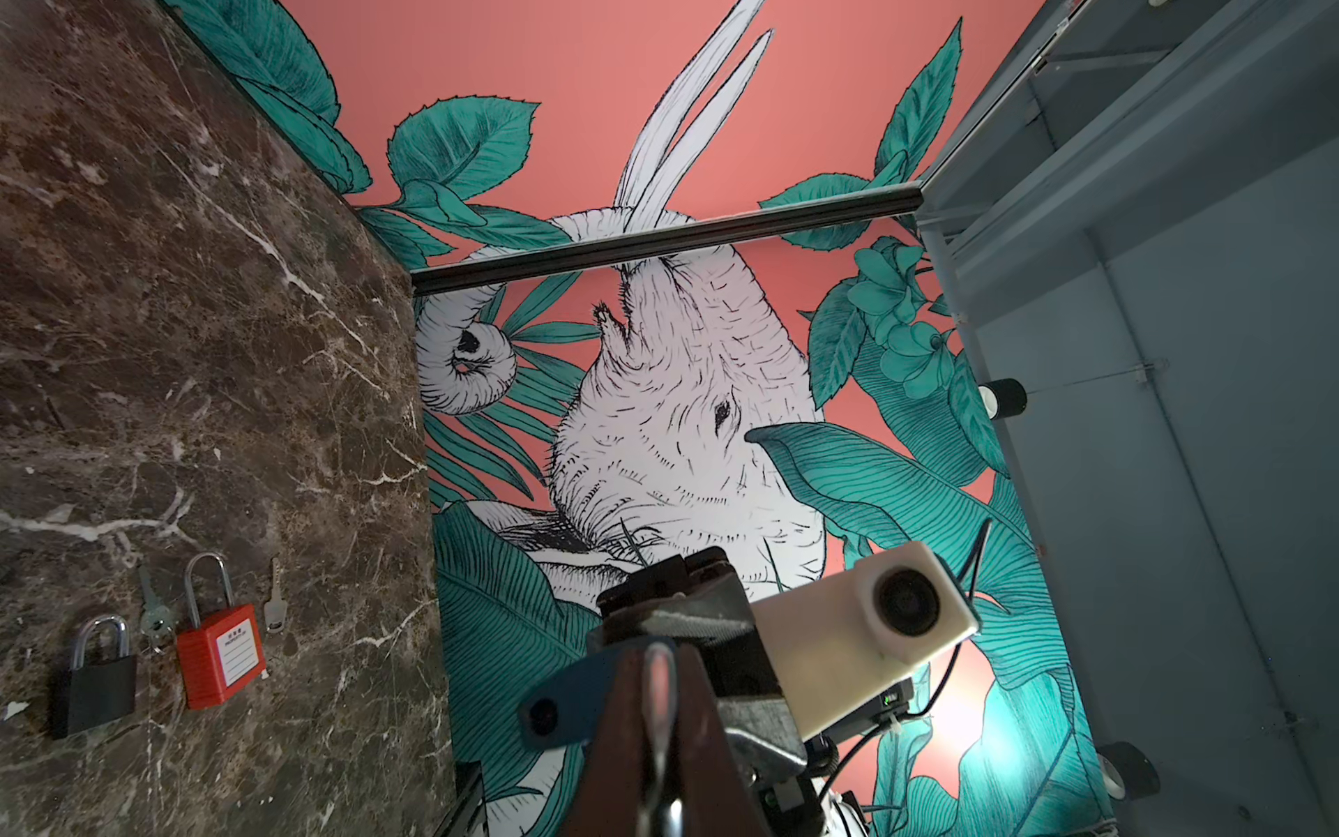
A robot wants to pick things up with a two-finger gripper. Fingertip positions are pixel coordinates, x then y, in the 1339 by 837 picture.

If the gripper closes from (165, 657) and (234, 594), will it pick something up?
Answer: Yes

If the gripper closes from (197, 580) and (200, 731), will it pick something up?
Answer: Yes

